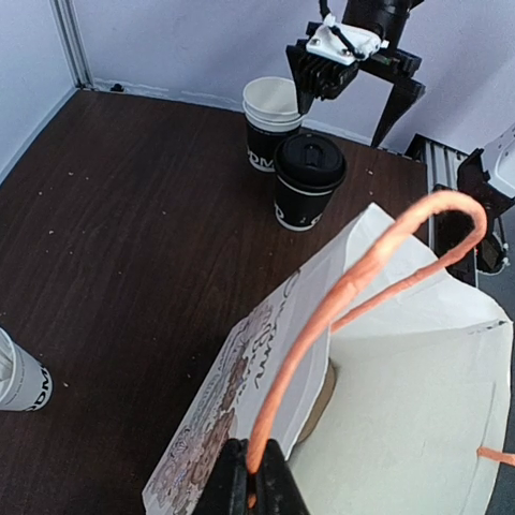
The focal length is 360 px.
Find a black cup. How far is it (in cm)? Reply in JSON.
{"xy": [308, 160], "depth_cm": 39.6}
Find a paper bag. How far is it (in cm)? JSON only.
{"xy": [421, 397], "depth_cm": 22.4}
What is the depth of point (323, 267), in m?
0.166
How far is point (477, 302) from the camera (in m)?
0.199
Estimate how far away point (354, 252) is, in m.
0.154
